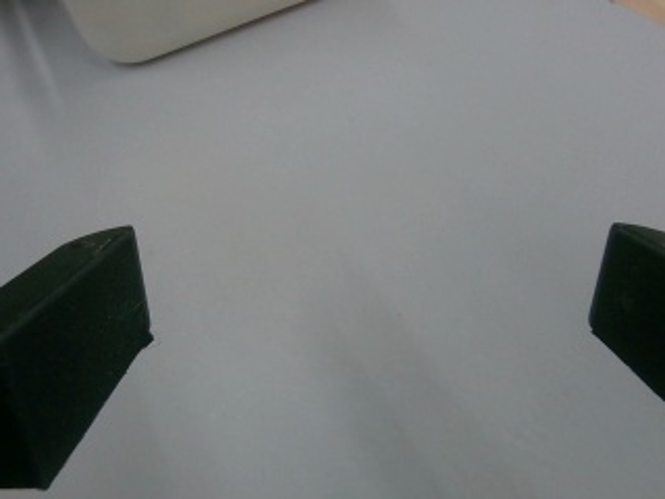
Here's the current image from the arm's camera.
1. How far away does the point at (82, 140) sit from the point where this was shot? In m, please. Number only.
0.289
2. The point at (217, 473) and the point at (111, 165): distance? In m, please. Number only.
0.192
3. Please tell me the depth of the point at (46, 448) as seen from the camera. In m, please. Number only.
0.063
